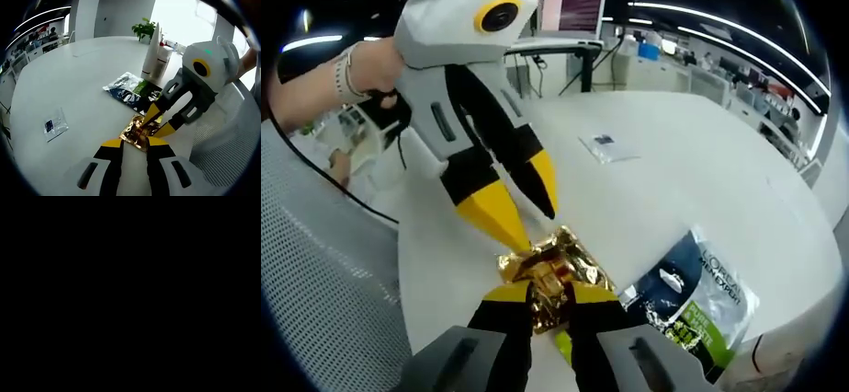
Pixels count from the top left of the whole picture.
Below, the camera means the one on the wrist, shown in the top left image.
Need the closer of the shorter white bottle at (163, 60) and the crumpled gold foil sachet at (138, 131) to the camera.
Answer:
the crumpled gold foil sachet
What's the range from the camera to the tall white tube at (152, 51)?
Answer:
20.1 centimetres
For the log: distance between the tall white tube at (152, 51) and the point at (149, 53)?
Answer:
1.1 centimetres
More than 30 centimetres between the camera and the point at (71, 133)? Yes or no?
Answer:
no
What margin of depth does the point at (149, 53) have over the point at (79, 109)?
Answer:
5.1 centimetres
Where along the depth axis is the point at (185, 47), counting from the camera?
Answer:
169.0 centimetres
